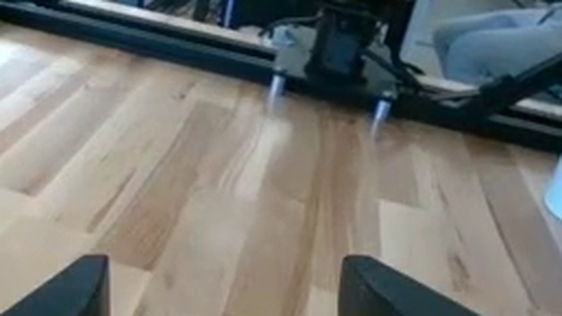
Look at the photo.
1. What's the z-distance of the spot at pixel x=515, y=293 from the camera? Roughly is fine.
It's roughly 19 inches from the lens.
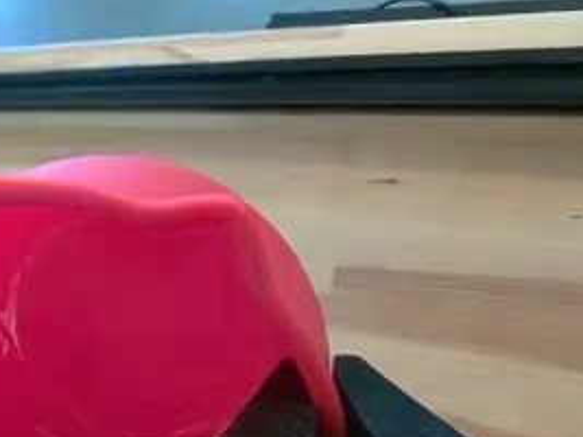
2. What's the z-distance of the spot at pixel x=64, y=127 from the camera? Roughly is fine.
It's roughly 17 inches from the lens.
